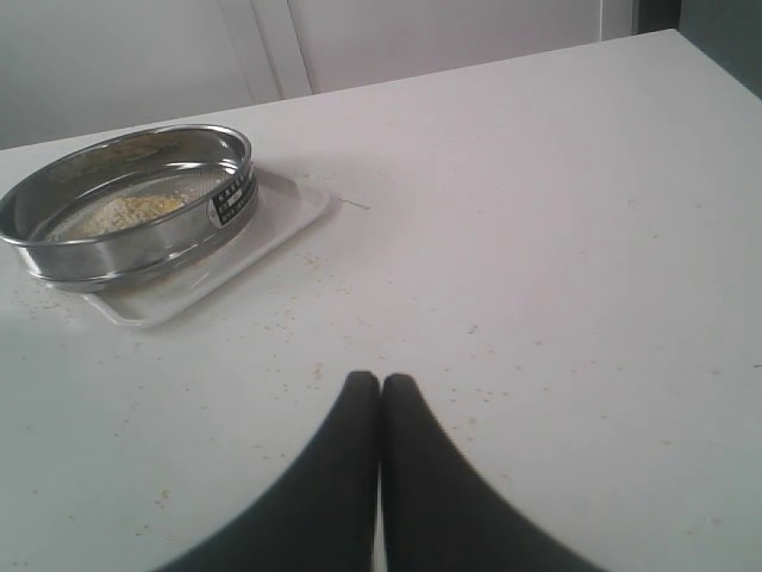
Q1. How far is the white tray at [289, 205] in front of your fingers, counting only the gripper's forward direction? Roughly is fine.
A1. Roughly 39 cm ahead of the tips.

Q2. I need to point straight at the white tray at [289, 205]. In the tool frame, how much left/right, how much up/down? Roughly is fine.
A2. The gripper should go 7 cm left and 6 cm down.

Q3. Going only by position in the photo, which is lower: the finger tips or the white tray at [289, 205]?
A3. The finger tips are lower in the photo.

